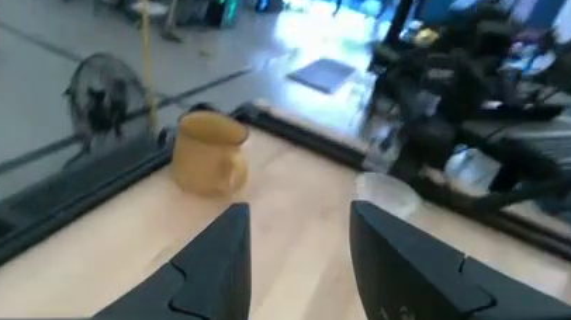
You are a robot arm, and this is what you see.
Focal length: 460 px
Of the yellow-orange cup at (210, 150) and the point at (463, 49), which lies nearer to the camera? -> yellow-orange cup at (210, 150)
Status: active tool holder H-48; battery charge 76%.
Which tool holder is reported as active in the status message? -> The active tool holder is H-48.
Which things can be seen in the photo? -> A mug, a whitish cup-like object, a table, gripper fingers and a fan.
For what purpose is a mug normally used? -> A mug is normally used for drinking beverages such as coffee or tea.
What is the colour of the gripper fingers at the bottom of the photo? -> Black or very dark grey.
